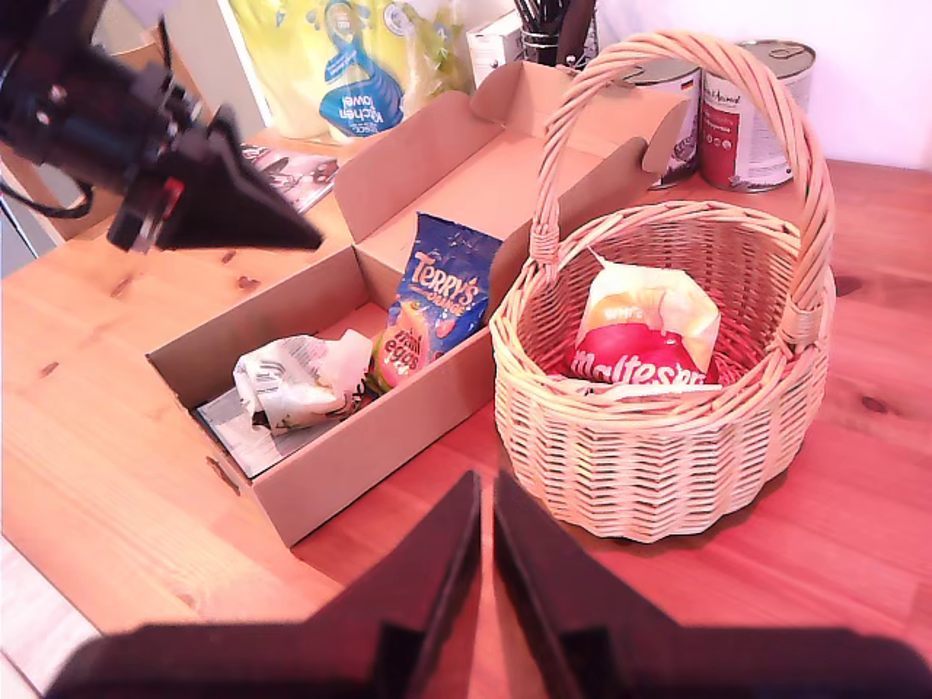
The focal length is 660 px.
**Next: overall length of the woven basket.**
Around 26 cm

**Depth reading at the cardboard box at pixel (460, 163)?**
Around 64 cm

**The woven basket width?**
Around 18 cm

